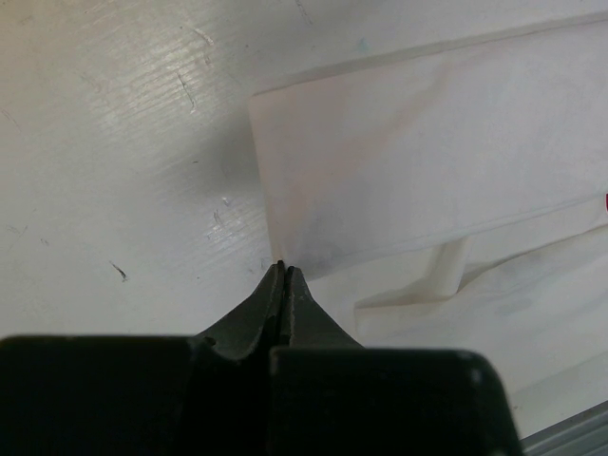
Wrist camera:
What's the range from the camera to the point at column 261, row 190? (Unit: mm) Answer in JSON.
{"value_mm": 199}
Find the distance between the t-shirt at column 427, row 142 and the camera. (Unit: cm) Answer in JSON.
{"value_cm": 19.8}
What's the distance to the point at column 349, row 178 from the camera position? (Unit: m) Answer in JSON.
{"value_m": 0.201}
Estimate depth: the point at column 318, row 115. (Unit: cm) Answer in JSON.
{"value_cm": 18.8}
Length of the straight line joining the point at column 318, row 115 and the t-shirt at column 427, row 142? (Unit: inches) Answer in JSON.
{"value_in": 2.4}
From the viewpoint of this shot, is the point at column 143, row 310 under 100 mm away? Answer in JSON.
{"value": false}
